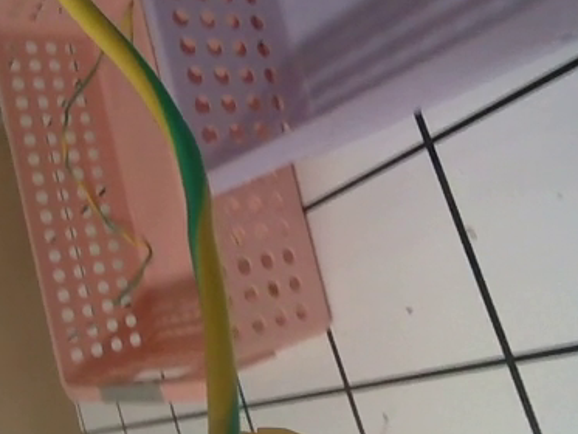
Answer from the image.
Question: Give me the range from the camera to the spot at x=281, y=155. Give it in centimetres.
Answer: 23.2 cm

Question: Give me the range from the camera to the spot at x=254, y=340. Give it in centimetres.
Answer: 29.2 cm

Question: Give me the range from the camera to the spot at x=343, y=171. Give it in centimetres.
Answer: 31.8 cm

